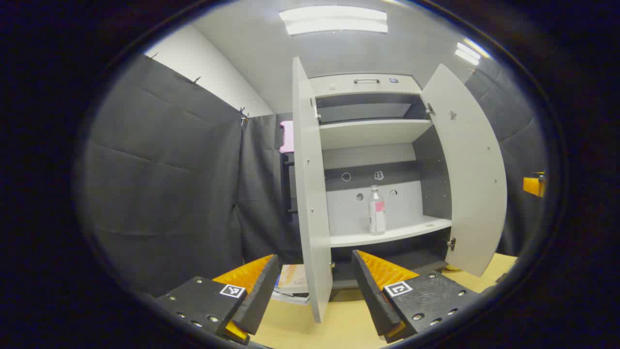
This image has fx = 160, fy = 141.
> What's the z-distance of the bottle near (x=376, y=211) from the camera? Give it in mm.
I'd estimate 494 millimetres.
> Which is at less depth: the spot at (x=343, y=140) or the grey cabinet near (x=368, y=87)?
The grey cabinet near (x=368, y=87) is closest.
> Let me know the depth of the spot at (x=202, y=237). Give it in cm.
65.8 centimetres or so.
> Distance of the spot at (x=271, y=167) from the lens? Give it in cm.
Estimated at 109.8 centimetres.
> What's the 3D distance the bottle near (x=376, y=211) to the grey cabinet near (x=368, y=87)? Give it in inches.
~21.9 inches
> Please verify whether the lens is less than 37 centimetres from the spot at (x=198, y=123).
No.
